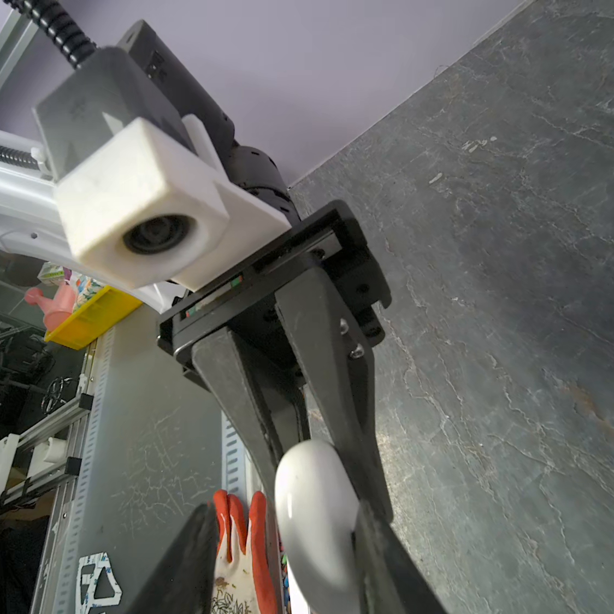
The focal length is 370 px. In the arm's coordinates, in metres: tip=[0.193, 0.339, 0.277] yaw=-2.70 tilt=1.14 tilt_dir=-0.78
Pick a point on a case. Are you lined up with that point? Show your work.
Case: pixel (314, 527)
Where the gripper would land if it went straight down: (295, 526)
Offset right in the picture ≈ 0.005 m
Offset up in the picture ≈ 0.000 m
Picture right, in the arm's axes = (cos(yaw), sin(yaw)) = (cos(-2.70), sin(-2.70)) = (-0.904, -0.427)
Picture up, in the arm's axes = (-sin(yaw), cos(yaw)) = (0.427, -0.904)
Move = offset right × picture right + offset up × picture up = 0.005 × (-0.904, -0.427) + 0.000 × (0.427, -0.904) = (-0.005, -0.002) m
Goal = tip + move = (0.193, 0.339) + (-0.005, -0.002) = (0.188, 0.337) m
Distance to move = √((-0.005)² + (-0.002)²) = 0.005 m
Lined up (within 0.02 m)? 0.005 < 0.02, so yes
